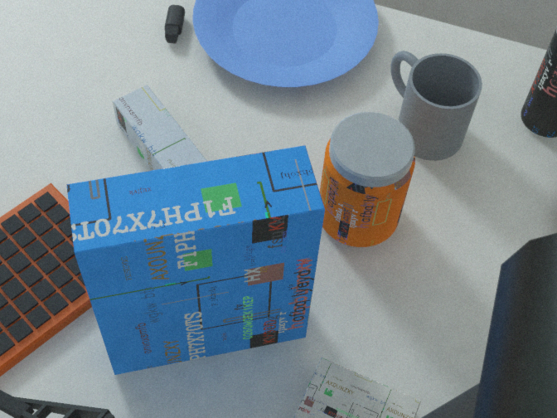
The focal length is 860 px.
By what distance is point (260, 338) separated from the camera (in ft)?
2.470

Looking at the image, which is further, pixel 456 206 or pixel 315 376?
pixel 456 206

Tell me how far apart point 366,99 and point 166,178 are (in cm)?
38.1

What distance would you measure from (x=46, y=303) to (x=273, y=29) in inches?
16.06

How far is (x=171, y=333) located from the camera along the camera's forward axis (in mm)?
704

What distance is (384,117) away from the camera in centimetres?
76.5

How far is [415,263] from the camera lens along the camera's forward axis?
82.0 centimetres

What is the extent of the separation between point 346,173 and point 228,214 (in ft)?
0.588

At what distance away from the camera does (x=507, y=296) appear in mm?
333

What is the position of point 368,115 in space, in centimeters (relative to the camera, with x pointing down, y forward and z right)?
(-8.3, 76.6, 8.0)

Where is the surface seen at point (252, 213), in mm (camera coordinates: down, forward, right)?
(3, 589, -18)

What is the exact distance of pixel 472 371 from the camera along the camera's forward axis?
762 millimetres

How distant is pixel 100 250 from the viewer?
572 mm

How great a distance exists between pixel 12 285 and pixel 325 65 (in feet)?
1.321

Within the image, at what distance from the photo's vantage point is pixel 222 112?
910 millimetres

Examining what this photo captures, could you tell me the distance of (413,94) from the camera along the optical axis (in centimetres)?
82.9

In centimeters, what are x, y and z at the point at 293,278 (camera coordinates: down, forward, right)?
(5.4, 67.0, 1.1)

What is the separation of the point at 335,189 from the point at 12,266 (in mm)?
303

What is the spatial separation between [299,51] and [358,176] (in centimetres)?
27.2
